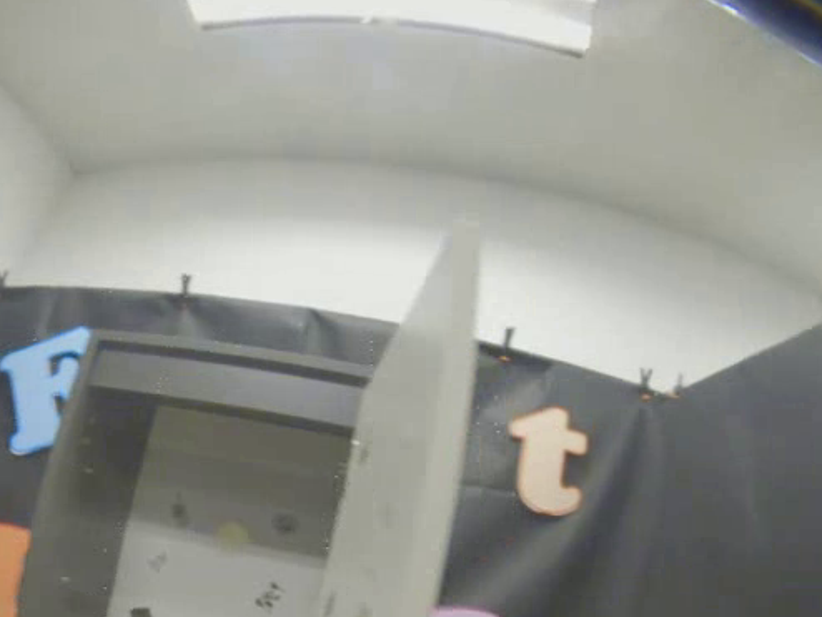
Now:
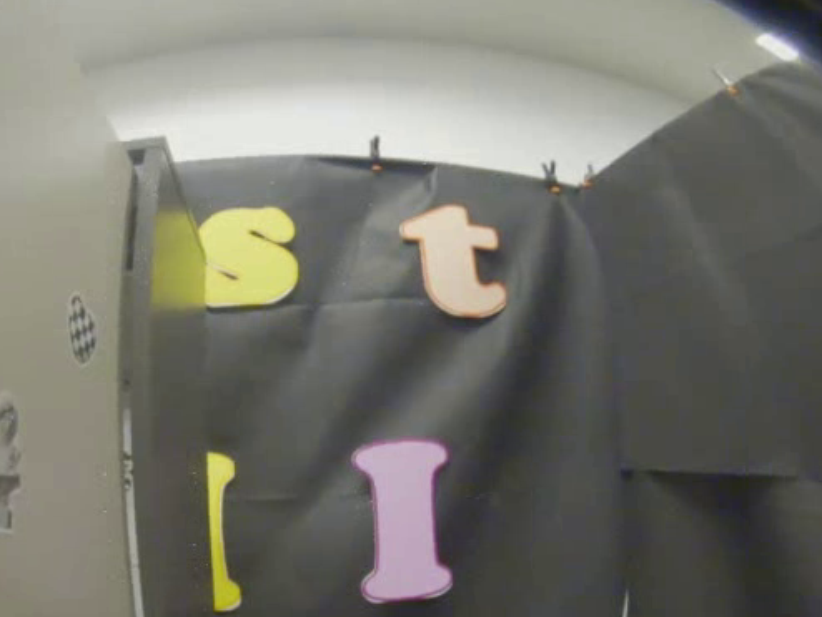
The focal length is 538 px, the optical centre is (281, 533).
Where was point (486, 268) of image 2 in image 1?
[571, 471]
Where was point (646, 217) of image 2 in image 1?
[711, 441]
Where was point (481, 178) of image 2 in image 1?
[588, 380]
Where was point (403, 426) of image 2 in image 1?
[473, 597]
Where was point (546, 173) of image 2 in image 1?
[642, 380]
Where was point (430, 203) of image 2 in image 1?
[540, 402]
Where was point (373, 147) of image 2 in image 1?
[507, 337]
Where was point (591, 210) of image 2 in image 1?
[670, 422]
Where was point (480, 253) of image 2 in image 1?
[569, 457]
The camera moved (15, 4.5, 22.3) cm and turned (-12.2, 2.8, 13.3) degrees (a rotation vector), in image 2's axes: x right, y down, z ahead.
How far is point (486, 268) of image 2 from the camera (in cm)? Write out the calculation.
Same point in image 1: (571, 471)
Lens distortion: too large to triangulate
Estimated depth ≈ 90.8 cm
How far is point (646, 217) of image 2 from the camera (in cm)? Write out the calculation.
Same point in image 1: (711, 441)
Lens distortion: too large to triangulate
Estimated depth ≈ 63.6 cm
